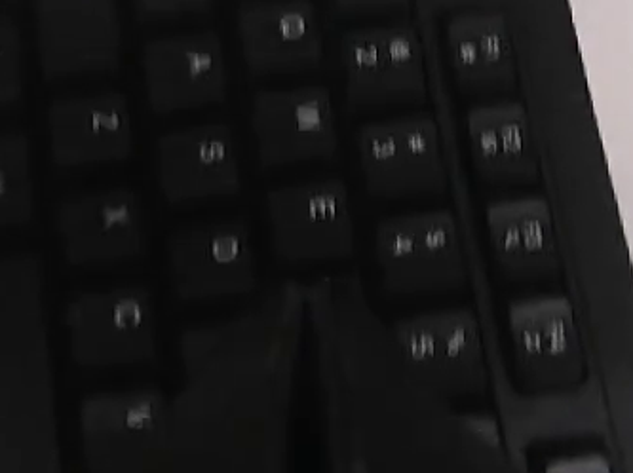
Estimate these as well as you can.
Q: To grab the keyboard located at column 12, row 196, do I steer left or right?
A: Left, judging by the image.
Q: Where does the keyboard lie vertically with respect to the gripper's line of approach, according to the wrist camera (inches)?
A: Just 0.1 inches up.
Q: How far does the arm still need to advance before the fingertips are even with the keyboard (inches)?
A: About 2.3 inches, forward only.
